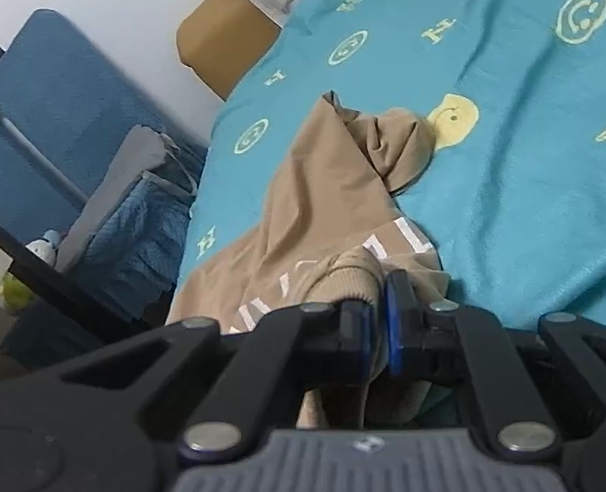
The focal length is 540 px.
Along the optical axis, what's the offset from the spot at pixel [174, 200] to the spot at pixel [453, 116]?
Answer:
-76.1 centimetres, approximately.
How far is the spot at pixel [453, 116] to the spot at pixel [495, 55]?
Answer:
I'd say 9.3 centimetres.
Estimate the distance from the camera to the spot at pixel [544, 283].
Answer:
About 27.7 centimetres.
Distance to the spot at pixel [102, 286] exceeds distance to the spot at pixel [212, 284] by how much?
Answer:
The gap is 78.2 centimetres.
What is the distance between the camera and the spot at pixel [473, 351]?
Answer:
I'd say 8.3 centimetres.
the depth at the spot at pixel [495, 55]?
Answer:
Approximately 46.9 centimetres.
